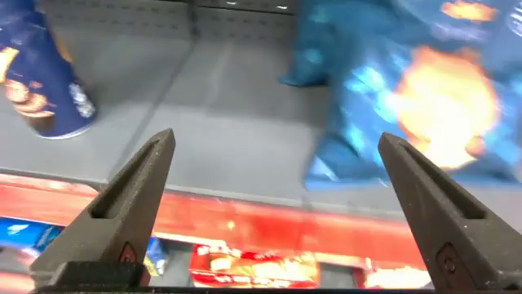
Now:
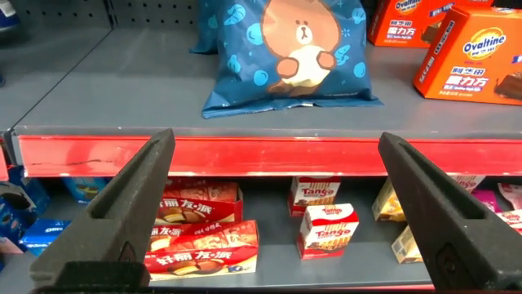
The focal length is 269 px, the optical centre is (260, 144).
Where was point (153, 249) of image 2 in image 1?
[214, 268]
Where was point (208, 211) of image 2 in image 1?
hidden
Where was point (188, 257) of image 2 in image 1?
[246, 280]
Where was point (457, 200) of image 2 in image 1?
on the gripper
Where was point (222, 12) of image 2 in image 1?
[344, 70]
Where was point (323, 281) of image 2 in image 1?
out of view
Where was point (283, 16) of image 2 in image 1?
[421, 82]
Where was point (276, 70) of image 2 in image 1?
hidden
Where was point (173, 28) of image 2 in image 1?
[256, 44]
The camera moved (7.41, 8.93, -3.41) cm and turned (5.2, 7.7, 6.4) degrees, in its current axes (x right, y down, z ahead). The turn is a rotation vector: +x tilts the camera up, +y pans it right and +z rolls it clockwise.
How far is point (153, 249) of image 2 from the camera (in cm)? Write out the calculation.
Same point in image 1: (214, 268)
Lens distortion: small
Corrected for the turn = (214, 268) rotated by (-5.2, -7.7, -6.4) degrees = (189, 310)
Shift in y = 310 − 249 = 61 px
Pixels from centre = 310 − 144 = 166 px
Depth = (focal length × move down − pixels from centre × move ahead) ÷ shift = (269 × 8.93 − 166 × (-3.41)) ÷ 61 = (2402.17 − (-566.06)) ÷ 61 = 2968.23 ÷ 61 = 48.7 cm
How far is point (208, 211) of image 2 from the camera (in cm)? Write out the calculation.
Same point in image 1: hidden, so can't triangulate
Depth ≈ 59.0 cm
